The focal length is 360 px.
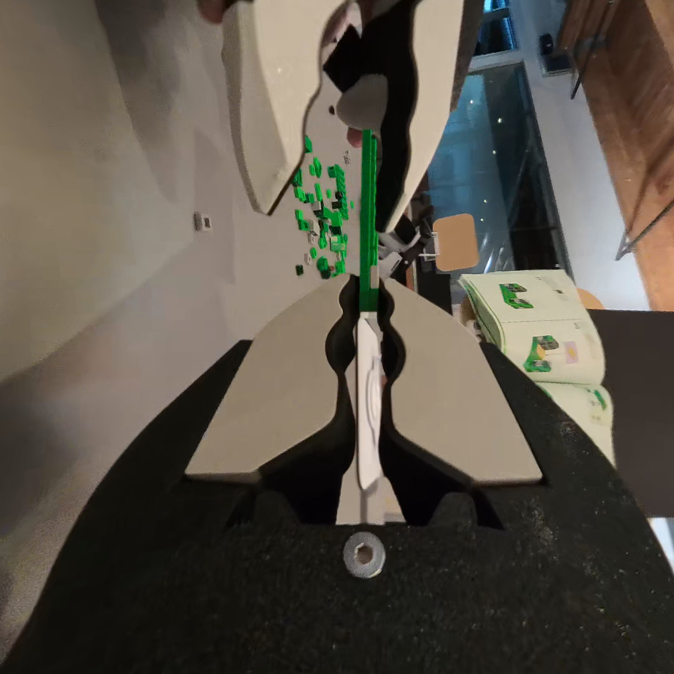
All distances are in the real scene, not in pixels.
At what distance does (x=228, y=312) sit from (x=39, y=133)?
0.100 meters

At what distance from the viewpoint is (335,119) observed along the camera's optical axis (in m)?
0.437

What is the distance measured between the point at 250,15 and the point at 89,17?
6.7cm

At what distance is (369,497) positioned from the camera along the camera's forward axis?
517mm

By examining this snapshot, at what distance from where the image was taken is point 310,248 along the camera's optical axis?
321 millimetres

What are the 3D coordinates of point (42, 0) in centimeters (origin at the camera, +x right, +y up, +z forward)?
(-8.4, 9.7, 10.2)

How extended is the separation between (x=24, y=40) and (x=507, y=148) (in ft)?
18.378

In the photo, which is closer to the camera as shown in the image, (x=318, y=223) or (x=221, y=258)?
(x=221, y=258)

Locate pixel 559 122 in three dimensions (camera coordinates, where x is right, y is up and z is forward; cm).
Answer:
(291.4, 281.1, 420.8)

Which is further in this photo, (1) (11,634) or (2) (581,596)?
(1) (11,634)

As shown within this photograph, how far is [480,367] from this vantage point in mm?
85

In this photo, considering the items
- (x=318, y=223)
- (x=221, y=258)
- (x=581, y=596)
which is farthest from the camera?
(x=318, y=223)

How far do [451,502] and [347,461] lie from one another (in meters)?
0.027

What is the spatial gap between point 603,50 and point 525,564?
664.4 cm

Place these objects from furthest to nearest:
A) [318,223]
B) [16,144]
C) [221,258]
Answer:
[318,223] → [221,258] → [16,144]

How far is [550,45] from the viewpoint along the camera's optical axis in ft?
14.454

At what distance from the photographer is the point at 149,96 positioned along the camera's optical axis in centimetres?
14.0

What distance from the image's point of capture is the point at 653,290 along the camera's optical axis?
11.042 ft

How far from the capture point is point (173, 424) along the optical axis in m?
0.077

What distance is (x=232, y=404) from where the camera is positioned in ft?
0.262

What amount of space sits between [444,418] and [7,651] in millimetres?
114

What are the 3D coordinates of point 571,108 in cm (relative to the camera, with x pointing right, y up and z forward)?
(307.6, 299.0, 418.9)
